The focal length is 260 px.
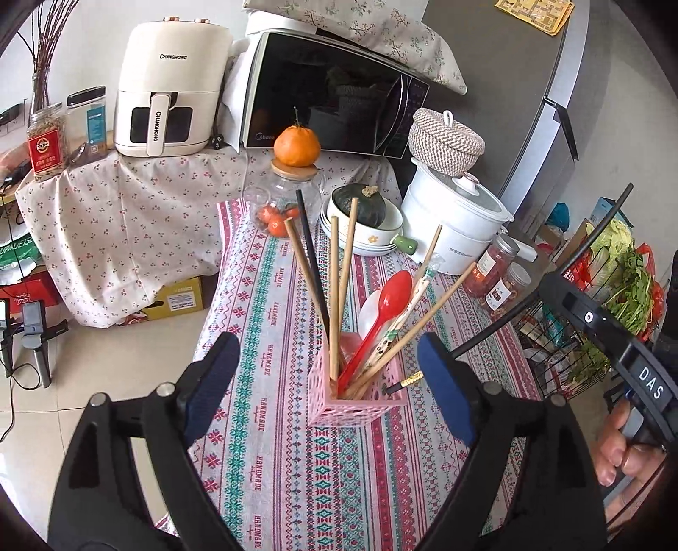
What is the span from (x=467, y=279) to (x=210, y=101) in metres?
0.658

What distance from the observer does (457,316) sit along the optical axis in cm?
44.6

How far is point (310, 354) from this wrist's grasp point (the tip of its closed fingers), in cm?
20.7

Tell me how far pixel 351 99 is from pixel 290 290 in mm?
429

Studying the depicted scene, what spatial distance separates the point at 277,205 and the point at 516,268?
0.471 meters

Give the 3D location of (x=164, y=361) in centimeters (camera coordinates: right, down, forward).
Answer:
(-39.8, 23.2, 51.6)

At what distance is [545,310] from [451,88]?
63.3 centimetres

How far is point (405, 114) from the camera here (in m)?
0.562

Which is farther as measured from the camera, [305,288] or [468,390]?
[305,288]

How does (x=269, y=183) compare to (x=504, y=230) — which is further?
(x=504, y=230)

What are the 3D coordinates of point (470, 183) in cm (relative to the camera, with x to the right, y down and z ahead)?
(29.4, -17.2, 46.1)

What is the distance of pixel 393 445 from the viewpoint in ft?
0.821

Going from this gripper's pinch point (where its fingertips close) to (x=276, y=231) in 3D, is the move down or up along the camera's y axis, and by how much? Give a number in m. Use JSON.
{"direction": "up", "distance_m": 0.098}

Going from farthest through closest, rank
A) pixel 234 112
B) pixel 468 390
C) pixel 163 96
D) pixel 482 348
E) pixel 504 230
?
pixel 504 230 > pixel 234 112 > pixel 482 348 > pixel 163 96 > pixel 468 390

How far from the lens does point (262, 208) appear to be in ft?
1.460

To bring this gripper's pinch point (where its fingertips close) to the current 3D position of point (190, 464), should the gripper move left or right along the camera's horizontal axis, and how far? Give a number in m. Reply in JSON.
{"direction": "left", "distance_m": 0.034}

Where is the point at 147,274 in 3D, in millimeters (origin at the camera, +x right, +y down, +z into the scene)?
(-399, 18, 481)

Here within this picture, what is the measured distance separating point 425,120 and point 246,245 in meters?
0.417

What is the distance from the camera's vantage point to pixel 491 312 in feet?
1.510

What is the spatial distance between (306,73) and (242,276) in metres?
0.389

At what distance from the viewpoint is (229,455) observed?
201mm

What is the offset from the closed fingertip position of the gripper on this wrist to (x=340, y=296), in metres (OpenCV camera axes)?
(0.011, -0.012, 0.067)

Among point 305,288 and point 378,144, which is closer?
point 305,288

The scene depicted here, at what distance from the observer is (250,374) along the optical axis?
0.914 ft

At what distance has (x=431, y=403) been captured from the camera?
0.994 feet

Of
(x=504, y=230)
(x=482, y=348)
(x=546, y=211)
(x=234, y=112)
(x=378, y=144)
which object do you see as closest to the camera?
(x=482, y=348)

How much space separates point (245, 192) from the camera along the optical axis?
56.4cm
